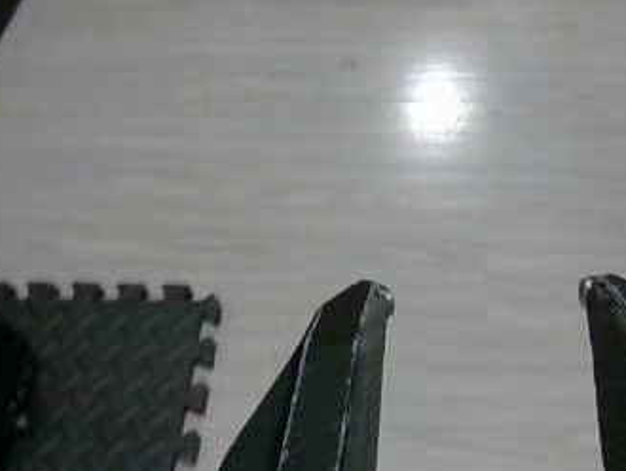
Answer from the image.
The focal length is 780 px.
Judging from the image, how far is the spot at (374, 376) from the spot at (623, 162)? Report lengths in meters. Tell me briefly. Around 0.92 meters, point to point.
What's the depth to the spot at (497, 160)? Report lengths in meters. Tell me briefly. Somewhere near 0.95 meters.
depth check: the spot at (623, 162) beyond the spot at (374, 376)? Yes.
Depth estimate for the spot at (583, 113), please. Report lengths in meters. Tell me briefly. Looks like 0.98 meters.
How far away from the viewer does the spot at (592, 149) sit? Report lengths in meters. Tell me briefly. The camera is 0.94 meters from the spot at (592, 149).
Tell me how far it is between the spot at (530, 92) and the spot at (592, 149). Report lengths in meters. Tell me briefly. Looks like 0.12 meters.
